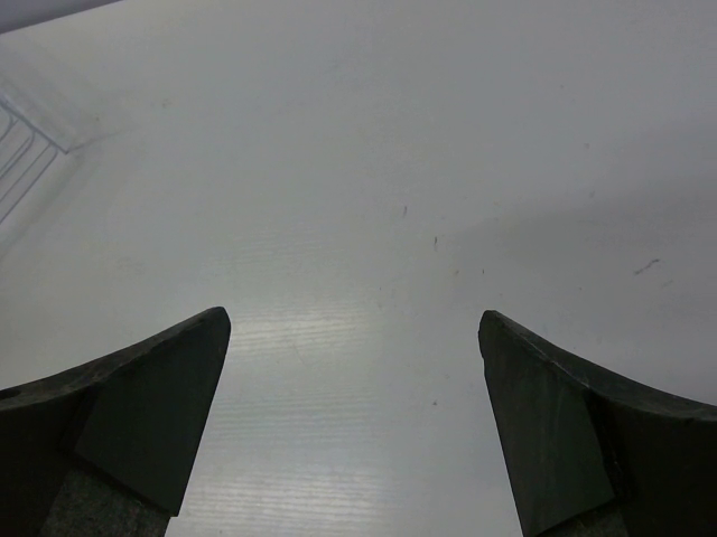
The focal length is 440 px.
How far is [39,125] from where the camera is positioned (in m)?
0.47

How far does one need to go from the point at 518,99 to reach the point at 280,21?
0.798 ft

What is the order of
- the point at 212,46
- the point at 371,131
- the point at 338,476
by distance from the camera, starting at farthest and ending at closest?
the point at 212,46
the point at 371,131
the point at 338,476

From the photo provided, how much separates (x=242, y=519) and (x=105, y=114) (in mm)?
414

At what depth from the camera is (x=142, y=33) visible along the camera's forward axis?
468 mm

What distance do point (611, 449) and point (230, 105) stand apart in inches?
16.98

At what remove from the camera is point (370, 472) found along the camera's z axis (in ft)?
1.05

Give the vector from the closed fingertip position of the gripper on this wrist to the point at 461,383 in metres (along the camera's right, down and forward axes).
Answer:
(0.073, 0.067, 0.170)

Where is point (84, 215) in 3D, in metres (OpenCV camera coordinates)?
(-0.282, -0.051, 0.434)

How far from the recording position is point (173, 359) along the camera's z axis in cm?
10.9

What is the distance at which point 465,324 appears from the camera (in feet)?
1.07

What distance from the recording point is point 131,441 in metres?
0.09

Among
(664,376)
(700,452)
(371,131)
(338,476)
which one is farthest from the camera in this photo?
(371,131)

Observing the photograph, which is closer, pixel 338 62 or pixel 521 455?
pixel 521 455

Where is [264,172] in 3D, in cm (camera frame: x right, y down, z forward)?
(-9.2, -8.4, 39.6)

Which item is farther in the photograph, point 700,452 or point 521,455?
point 521,455

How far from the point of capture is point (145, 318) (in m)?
0.39

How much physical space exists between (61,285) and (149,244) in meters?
0.10

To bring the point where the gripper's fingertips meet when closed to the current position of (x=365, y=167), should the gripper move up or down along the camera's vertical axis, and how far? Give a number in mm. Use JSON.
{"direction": "up", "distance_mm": 102}

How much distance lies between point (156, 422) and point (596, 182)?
330 mm

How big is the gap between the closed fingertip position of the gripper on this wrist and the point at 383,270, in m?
0.20

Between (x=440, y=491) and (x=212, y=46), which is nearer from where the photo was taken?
(x=440, y=491)

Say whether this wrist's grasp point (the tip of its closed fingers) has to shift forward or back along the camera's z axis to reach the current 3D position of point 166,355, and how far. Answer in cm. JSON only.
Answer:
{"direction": "back", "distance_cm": 4.4}

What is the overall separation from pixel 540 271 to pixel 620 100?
0.15 m

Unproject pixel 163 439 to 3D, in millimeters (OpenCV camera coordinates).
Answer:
(-49, 41, 104)

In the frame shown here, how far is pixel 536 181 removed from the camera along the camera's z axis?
335 mm

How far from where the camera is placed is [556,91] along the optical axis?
0.35m
